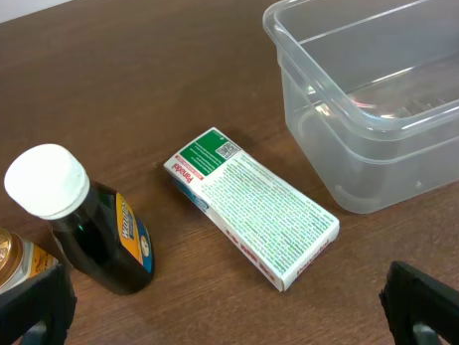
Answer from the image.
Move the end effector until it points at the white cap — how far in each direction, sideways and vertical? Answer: 79 mm left; 8 mm up
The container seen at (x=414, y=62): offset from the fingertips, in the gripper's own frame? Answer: 174 mm right; 28 mm up; 248 mm forward
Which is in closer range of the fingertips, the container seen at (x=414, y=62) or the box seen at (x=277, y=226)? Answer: The box
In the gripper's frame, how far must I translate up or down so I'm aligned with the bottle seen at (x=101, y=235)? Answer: 31 mm down
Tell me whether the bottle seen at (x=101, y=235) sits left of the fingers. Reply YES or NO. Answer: YES
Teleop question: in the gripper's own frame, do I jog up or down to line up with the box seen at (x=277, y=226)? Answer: Down
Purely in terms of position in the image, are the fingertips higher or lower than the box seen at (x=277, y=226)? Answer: Lower
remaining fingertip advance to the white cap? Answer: Approx. 51 mm
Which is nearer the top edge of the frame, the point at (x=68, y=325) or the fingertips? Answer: The fingertips
